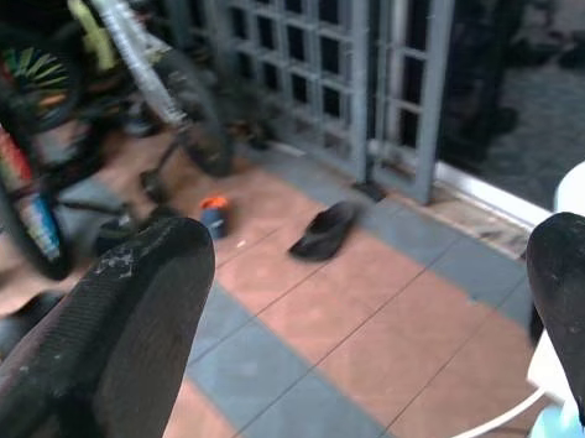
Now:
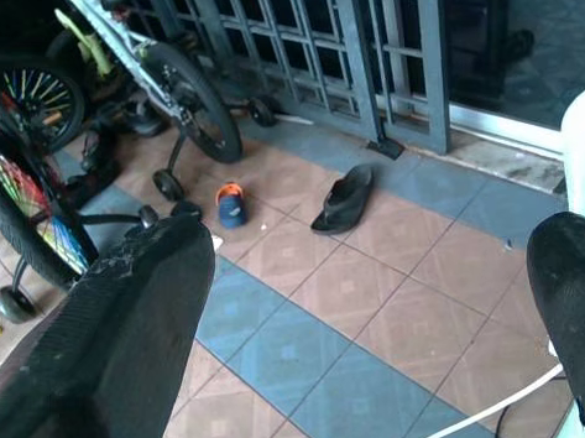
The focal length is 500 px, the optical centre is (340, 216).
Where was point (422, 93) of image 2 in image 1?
[412, 146]
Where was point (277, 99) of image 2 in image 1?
[273, 126]
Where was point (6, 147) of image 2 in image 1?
[2, 119]
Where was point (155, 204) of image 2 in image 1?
[136, 203]
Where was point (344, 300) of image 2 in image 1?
[310, 326]
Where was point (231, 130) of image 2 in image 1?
[225, 146]
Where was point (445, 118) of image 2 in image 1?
[431, 172]
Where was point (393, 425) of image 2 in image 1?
out of view
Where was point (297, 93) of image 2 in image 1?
[294, 123]
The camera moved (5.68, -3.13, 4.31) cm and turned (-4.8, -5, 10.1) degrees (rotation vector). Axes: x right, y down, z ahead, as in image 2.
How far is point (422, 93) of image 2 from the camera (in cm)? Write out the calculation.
Match in image 1: (412, 146)
Lens distortion: small
With the camera's turn undone = (412, 146) rotated by (4.8, 5, -10.1) degrees = (441, 85)
Parallax in x = 441 − 422 = 19 px
Pixels from centre = 441 − 340 = 101 px
Depth = (focal length × move right − pixels from centre × move ahead) / parallax = (500 × 5.68 − 101 × 4.31) / 19 = (2840 − 435.31) / 19 = 2404.69 / 19 = 126.6 cm
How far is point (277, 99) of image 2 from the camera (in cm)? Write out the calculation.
Match in image 1: (273, 126)
Lens distortion: small
With the camera's turn undone = (273, 126) rotated by (4.8, 5, -10.1) degrees = (297, 93)
Parallax in x = 297 − 277 = 20 px
Pixels from centre = 297 − 340 = -43 px
Depth = (focal length × move right − pixels from centre × move ahead) / parallax = (500 × 5.68 − (-43) × 4.31) / 20 = (2840 − (-185.33)) / 20 = 3025.33 / 20 = 151.3 cm
